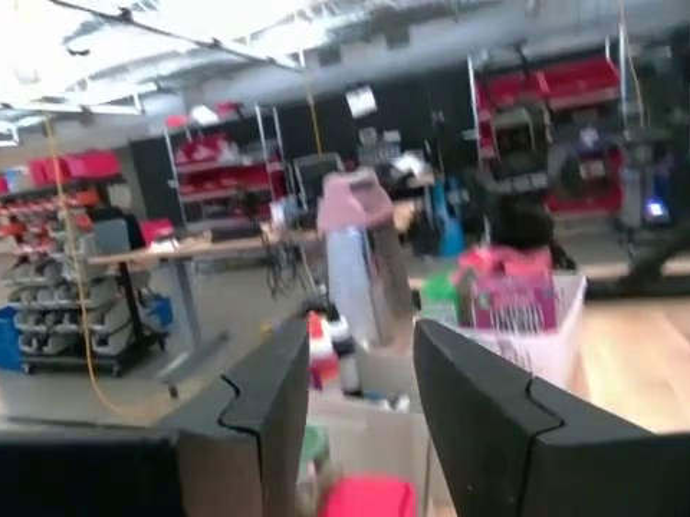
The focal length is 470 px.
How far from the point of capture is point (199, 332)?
3142 mm

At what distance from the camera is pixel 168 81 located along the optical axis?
211.30 inches

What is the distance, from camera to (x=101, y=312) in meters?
2.90

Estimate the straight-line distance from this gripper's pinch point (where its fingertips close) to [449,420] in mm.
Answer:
30

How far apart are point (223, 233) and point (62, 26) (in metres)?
2.90

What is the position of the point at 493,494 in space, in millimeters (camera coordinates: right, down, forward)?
(22, 35, 69)

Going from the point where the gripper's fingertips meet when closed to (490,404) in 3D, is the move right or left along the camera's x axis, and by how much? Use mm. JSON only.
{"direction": "right", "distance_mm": 17}

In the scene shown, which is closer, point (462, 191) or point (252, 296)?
point (462, 191)

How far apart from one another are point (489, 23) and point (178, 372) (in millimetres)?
4325

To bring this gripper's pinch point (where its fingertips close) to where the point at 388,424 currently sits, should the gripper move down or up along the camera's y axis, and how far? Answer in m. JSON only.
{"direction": "down", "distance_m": 0.107}

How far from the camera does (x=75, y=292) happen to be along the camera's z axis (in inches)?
111.85

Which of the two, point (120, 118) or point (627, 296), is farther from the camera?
point (120, 118)

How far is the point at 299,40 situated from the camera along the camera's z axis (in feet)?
16.66

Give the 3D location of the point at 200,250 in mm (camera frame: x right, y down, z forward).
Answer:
(-757, -41, 2396)

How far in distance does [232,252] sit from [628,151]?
11.509 feet

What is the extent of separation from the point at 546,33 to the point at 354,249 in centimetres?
489.7

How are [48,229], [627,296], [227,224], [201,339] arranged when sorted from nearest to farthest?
1. [627,296]
2. [227,224]
3. [48,229]
4. [201,339]

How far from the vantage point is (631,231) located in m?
4.27

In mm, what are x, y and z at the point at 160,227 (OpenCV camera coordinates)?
(-1163, -194, 2865)

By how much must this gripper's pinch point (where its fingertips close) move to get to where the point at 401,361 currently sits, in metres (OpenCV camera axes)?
(0.055, 0.090, 0.391)

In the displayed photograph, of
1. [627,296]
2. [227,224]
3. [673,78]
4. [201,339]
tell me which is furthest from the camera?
[673,78]

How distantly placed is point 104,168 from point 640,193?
428.7cm

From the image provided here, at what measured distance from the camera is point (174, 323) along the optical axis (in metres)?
3.49

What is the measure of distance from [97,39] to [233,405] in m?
5.20

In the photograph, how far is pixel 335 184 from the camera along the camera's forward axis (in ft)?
2.01

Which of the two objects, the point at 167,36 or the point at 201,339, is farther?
the point at 167,36

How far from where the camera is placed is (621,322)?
0.63 meters
